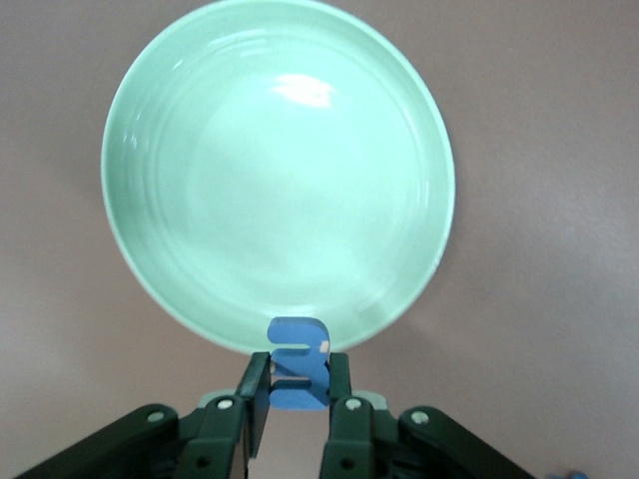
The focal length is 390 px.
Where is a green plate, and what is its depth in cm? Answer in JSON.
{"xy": [150, 269], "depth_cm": 24.3}
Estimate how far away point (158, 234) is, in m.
0.25
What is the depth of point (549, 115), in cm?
20.5
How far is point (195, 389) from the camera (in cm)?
29.5
